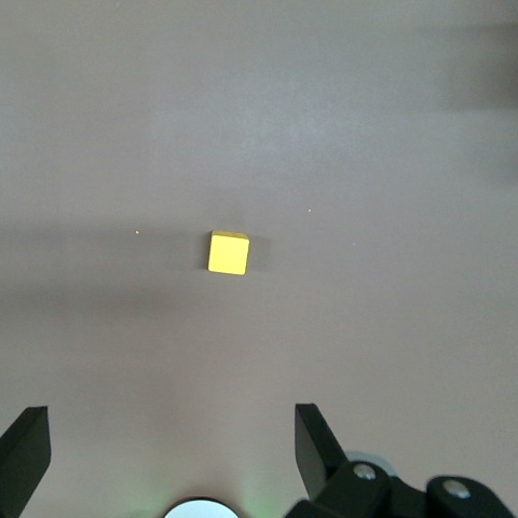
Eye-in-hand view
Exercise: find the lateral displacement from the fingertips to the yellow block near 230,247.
It's 55 millimetres right.
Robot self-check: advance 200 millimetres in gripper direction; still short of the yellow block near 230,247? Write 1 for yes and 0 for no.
1
